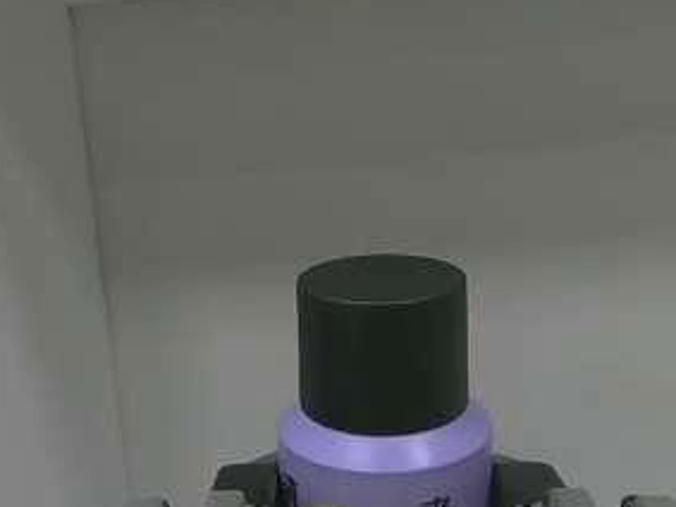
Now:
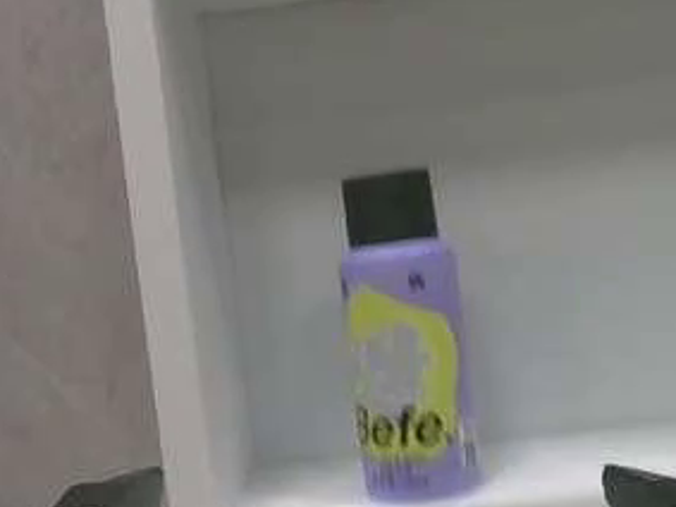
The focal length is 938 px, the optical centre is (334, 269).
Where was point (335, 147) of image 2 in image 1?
[279, 216]
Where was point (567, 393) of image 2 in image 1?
out of view
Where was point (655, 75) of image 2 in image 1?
out of view
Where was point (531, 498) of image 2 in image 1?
out of view
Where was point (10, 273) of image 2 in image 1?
out of view
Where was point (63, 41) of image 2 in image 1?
out of view
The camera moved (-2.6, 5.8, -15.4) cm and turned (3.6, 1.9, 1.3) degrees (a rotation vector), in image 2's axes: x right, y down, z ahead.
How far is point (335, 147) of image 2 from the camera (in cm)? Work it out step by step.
Same point in image 1: (279, 216)
Lens distortion: small
With the camera's turn undone = (279, 216) rotated by (-3.6, -1.9, -1.3) degrees = (247, 277)
Parallax in y = 277 - 147 = 130 px
Pixels from centre = 277 - 269 = 8 px
Depth = (focal length × move down - pixels from centre × move ahead) / parallax = (938 × 5.8 - 8 × (-15.4)) / 130 = (5440.4 - (-123.2)) / 130 = 5563.6 / 130 = 42.8 cm
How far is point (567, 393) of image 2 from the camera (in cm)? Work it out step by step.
Same point in image 1: out of view, so can't triangulate
Depth ≈ 42.3 cm
